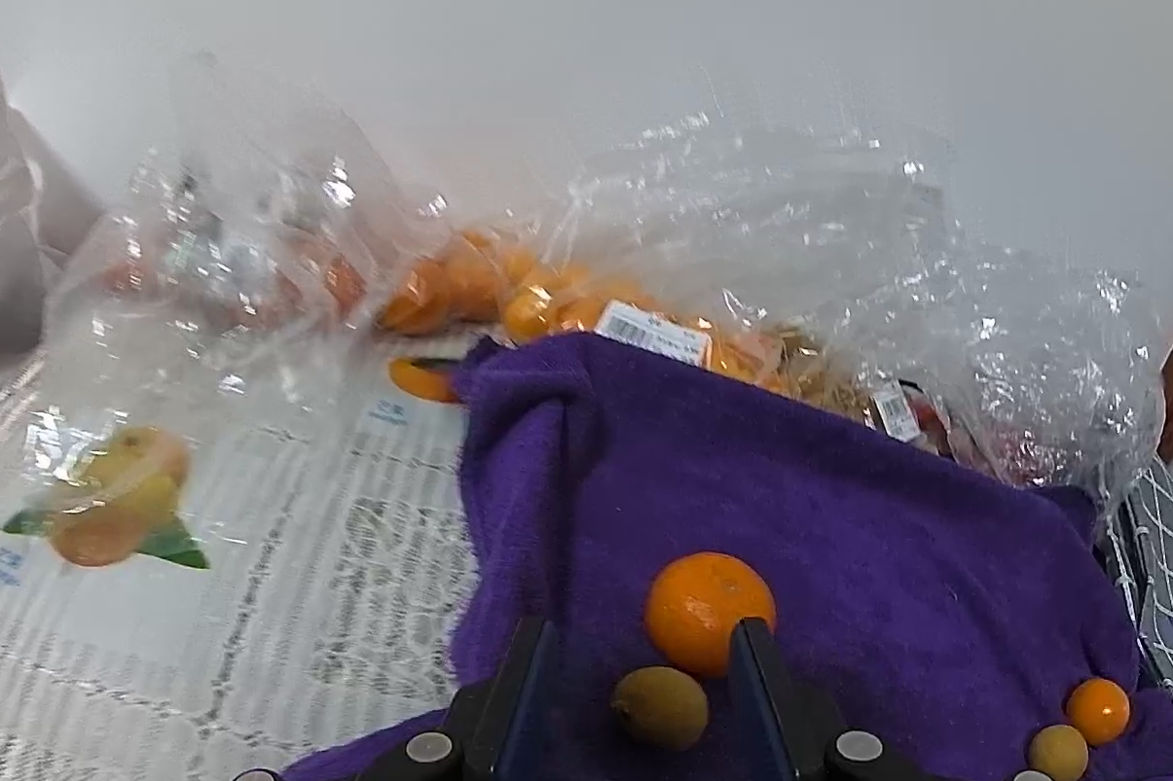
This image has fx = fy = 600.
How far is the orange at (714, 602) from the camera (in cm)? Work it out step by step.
Physical span ≈ 3.8 cm
Edges: (662, 652), (751, 568)
Span in pixels = √((751 - 662)² + (652 - 568)²) = 122 px
Distance = focal length · physical span / span in pixels = 600 · 3.8 / 122 = 18.7 cm
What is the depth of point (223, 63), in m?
0.251
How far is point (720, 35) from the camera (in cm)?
30.1
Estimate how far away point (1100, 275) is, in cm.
26.7
